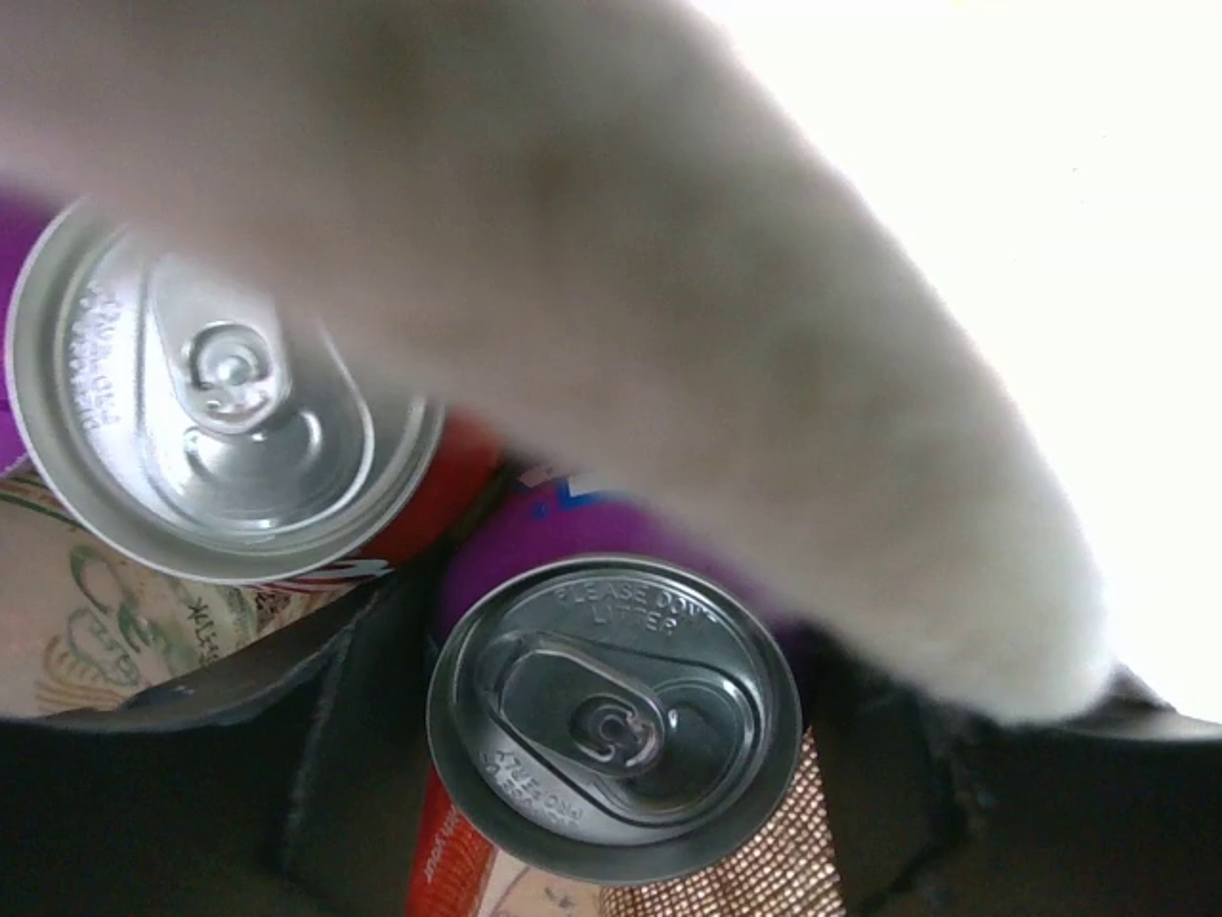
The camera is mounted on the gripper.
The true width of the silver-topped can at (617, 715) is 53 mm.
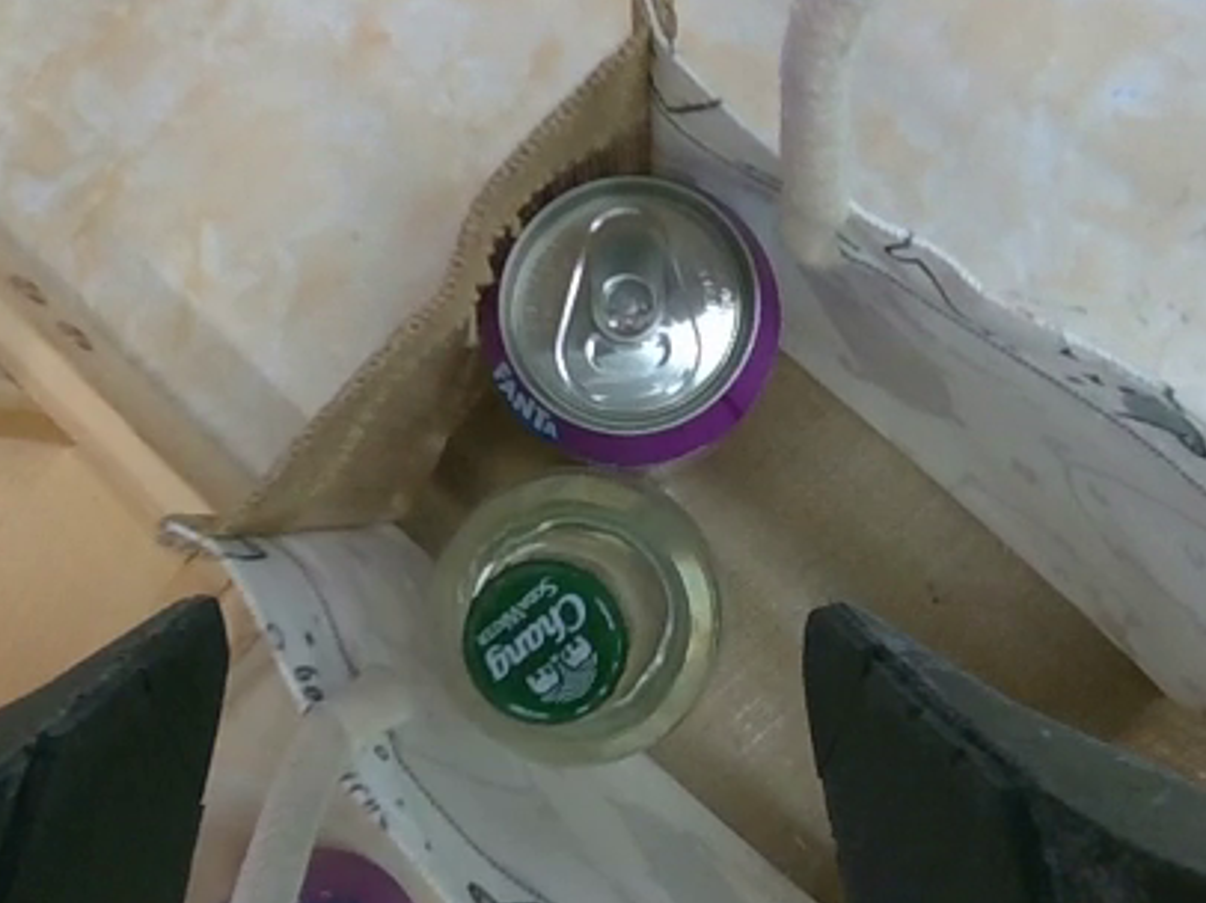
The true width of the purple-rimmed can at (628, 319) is 61 mm.
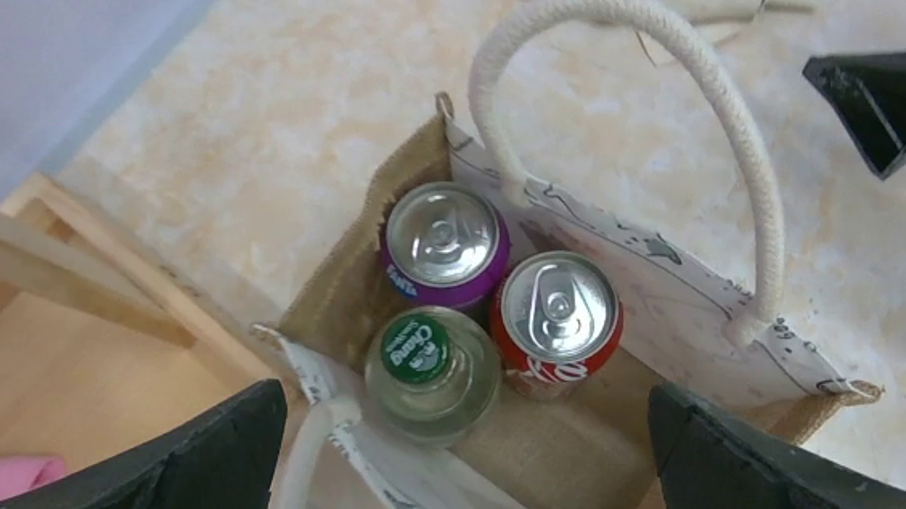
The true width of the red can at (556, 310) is 61 mm.
